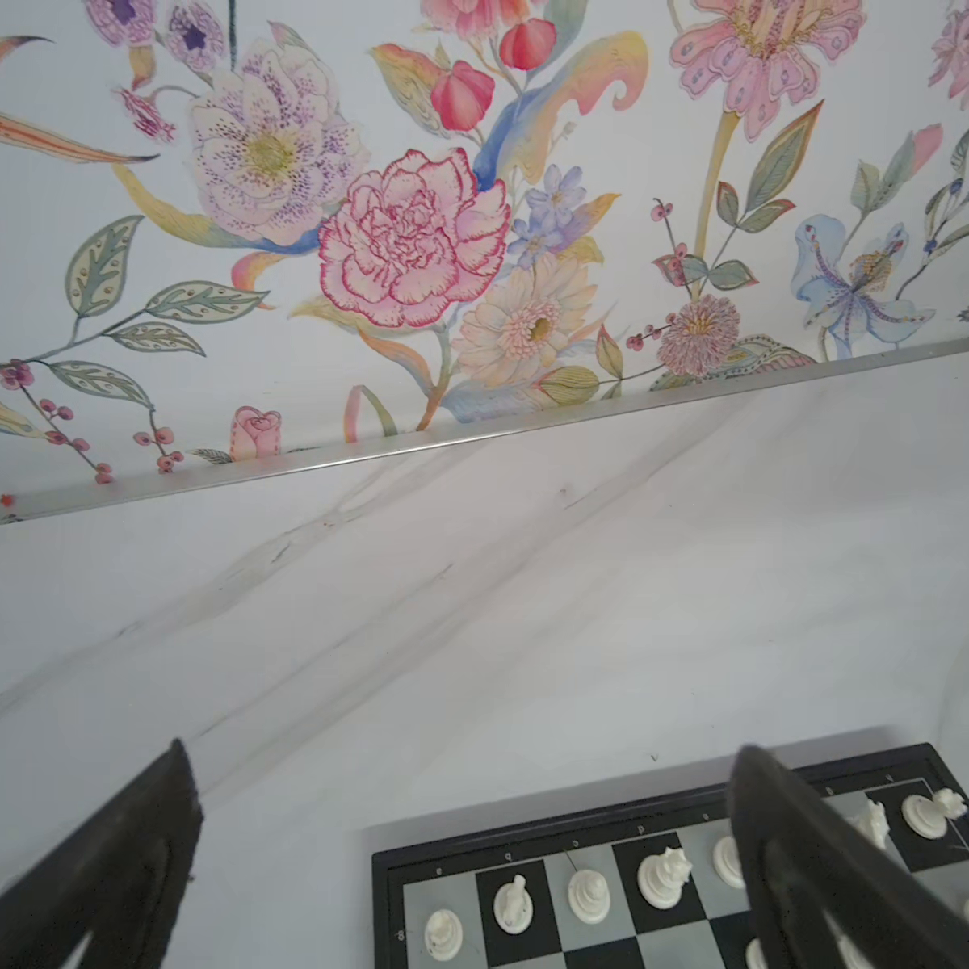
What depth would a depth sensor at the camera report for the white pawn near <926, 812> (inches)? Answer: 11.1 inches.
Work out whether, in its camera frame, the gripper shifts up or down to point straight at the board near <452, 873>. Answer: Down.
Would the gripper have to move left or right to meet the white pawn near <926, 812>? Answer: Right.
What is the forward (approach-axis) distance from the jaw tips to the board (inches)? Answer: 3.9 inches.
According to the camera on the gripper, do we move up or down to point at the white pawn near <926, 812>? Answer: Down.
